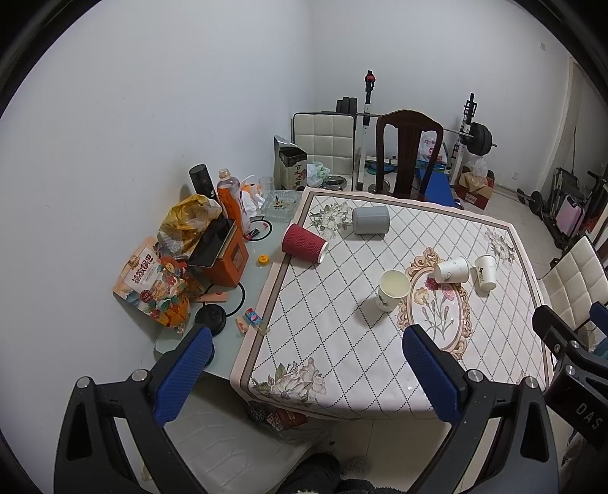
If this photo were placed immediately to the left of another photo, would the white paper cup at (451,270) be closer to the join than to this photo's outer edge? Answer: yes
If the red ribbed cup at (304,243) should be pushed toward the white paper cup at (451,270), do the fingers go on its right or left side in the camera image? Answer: left
